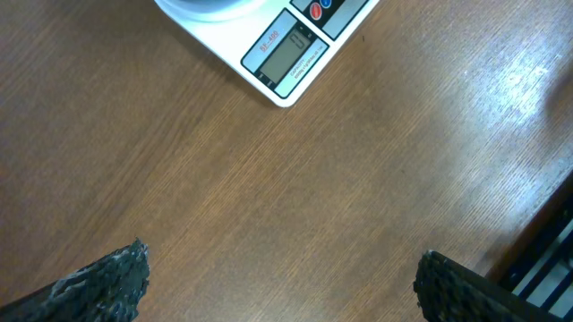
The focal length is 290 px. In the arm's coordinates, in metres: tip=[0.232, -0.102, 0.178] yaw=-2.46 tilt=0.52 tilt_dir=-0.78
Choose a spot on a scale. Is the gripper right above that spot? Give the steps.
Scale: at (277, 38)
Going straight down, the gripper lands at: (298, 208)
Offset right in the picture ≈ -0.020 m
Offset up in the picture ≈ 0.160 m
Picture right, in the arm's axes = (cos(yaw), sin(yaw)) = (cos(-2.46), sin(-2.46)) = (-0.777, -0.630)
Picture up, in the arm's axes = (-sin(yaw), cos(yaw)) = (0.630, -0.777)
Move = offset right · picture right + offset up · picture up = -0.020 · (-0.777, -0.630) + 0.160 · (0.630, -0.777) = (0.116, -0.112) m
Goal = tip + move = (0.232, -0.102) + (0.116, -0.112) = (0.348, -0.214) m
Length of the move = √(0.116² + (-0.112)²) = 0.161 m
Lined up (within 0.02 m)? 0.161 ≥ 0.02, so no
